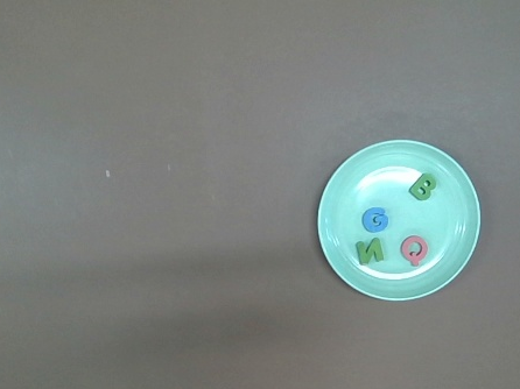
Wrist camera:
### Placing a thin print of this photo face down on a lightbox and looking down through the paper, which side would the green p-like letter appear on: right or left?
A) right
B) left
B)

### Which vertical edge of the picture, left or right, is nearest to the green p-like letter?
A) left
B) right
B)

### Which half of the photo could be discarded by mistake without losing the green plate at x=400, y=216, right or left?
A) right
B) left
B)

